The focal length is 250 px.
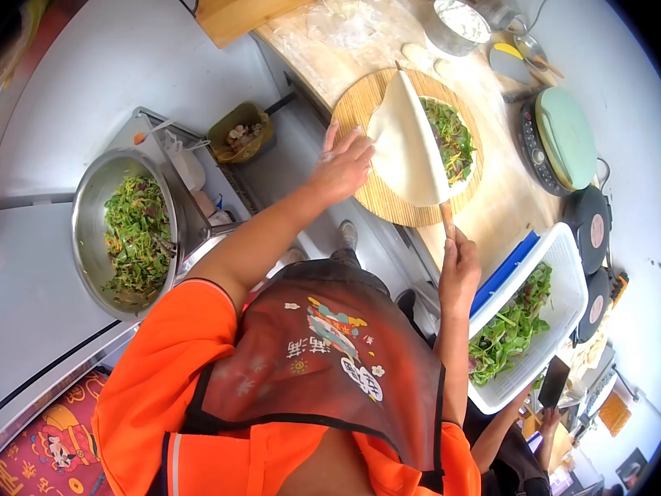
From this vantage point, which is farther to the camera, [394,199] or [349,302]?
[394,199]

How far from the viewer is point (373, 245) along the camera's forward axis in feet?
4.555

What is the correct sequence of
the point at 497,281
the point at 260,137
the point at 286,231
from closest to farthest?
the point at 286,231, the point at 497,281, the point at 260,137

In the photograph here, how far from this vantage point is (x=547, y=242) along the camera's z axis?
0.408 m

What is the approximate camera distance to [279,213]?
39.8 cm

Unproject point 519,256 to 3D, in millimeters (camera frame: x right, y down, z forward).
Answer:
(417, 13, 443)

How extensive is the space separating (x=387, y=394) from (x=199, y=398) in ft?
0.628

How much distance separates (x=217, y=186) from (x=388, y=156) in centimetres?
74.7

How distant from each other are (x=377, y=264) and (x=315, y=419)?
1365 mm

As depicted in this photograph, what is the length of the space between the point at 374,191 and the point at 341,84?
259 millimetres

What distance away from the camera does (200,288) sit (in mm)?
263

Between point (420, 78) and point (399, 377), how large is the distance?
1.952 feet

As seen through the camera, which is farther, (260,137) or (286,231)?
(260,137)

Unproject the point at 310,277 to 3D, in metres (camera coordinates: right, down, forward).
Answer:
(-0.033, 0.048, 0.413)

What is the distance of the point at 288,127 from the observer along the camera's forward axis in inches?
49.81

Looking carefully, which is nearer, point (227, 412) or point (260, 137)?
point (227, 412)

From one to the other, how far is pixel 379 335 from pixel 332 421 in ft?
0.630

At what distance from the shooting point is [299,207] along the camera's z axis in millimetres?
416

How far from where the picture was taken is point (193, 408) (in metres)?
0.138

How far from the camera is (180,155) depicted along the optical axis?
74.4 cm

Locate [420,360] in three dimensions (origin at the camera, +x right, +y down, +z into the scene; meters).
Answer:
(0.121, 0.146, 0.296)

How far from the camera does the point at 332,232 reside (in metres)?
1.334

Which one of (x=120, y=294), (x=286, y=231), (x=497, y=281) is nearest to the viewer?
(x=286, y=231)
